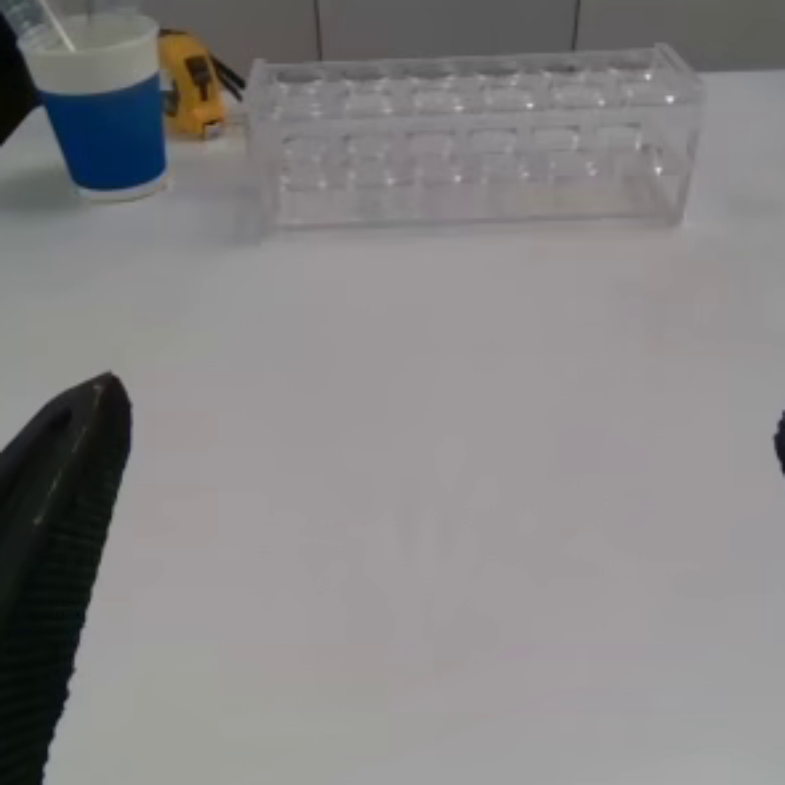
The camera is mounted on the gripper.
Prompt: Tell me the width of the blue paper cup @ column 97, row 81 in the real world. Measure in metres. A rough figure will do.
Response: 0.06 m

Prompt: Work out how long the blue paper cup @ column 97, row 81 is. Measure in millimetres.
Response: 99 mm

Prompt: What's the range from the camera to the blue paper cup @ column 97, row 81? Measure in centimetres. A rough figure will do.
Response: 47 cm

